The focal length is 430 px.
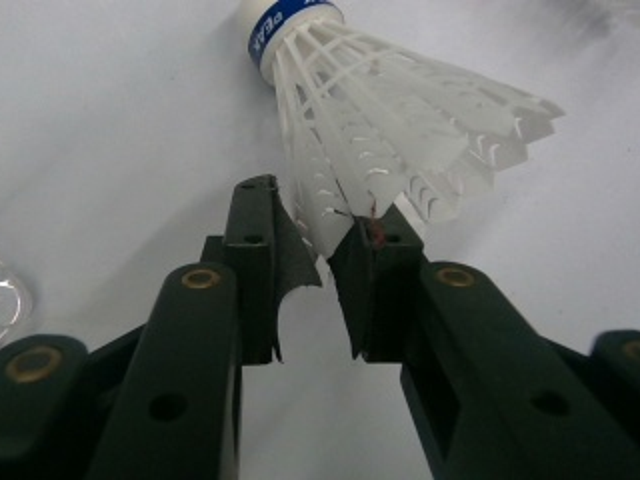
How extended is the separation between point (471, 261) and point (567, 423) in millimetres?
83

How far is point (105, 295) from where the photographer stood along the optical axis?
0.372ft

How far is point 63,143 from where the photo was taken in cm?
11.4

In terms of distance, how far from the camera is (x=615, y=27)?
145mm

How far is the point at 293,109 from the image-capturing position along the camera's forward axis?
95mm

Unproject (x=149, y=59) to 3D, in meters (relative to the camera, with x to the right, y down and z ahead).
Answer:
(-0.049, -0.052, 0.120)

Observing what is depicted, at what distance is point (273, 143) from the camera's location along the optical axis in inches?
4.91

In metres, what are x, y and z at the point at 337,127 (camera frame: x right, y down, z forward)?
(0.003, -0.023, 0.088)

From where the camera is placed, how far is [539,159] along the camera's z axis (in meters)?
0.138

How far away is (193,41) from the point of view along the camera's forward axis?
4.82 inches

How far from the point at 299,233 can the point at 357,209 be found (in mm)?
14

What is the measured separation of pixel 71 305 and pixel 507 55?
14.8 cm

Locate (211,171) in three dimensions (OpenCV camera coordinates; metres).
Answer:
(-0.031, -0.020, 0.121)

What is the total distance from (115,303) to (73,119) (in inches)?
2.09

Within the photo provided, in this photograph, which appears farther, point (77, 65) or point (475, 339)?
point (77, 65)

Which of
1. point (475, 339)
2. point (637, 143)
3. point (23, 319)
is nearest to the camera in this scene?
point (475, 339)

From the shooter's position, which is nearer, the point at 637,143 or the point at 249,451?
the point at 249,451

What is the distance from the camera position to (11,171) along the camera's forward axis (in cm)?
11.1

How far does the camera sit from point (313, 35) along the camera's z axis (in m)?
0.095

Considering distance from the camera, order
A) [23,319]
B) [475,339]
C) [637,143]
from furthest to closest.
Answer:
[637,143] → [23,319] → [475,339]

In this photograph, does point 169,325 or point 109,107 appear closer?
point 169,325

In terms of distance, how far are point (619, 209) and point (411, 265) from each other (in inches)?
3.78

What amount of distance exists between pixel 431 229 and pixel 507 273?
27mm
